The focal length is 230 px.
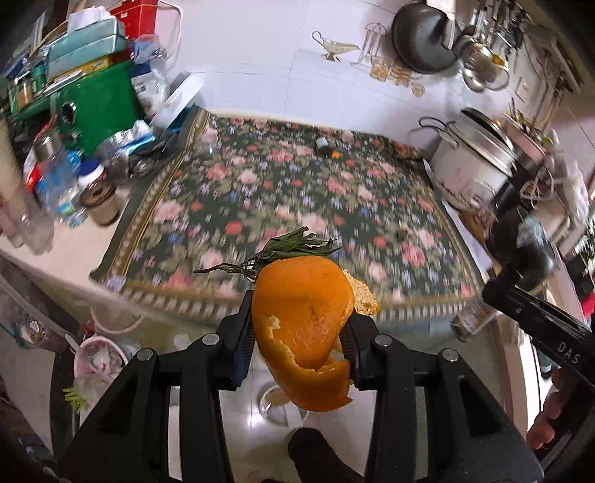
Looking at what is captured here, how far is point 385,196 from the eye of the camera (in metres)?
0.497

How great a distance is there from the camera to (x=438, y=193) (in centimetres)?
56.8

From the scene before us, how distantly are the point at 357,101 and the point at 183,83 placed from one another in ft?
1.504

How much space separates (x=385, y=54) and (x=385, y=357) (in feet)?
2.220

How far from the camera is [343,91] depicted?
1.724 feet

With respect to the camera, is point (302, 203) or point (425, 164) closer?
point (302, 203)

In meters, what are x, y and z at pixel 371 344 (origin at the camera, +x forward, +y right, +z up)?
(0.070, 0.025, -0.036)

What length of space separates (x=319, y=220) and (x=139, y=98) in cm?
49.4

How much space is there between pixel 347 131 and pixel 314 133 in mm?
100

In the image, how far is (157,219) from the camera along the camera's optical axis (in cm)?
32.8

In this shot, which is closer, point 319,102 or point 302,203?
point 302,203

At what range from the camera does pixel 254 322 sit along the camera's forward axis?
0.086 m

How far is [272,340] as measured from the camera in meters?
0.078

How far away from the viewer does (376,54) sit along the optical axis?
1.410ft

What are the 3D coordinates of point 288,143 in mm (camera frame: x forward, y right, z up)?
(568, -25, 255)

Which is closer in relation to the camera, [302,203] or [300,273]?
[300,273]

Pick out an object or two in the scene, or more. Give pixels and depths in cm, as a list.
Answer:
- orange peel (303, 327): 8.0 cm

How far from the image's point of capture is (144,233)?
1.000 ft
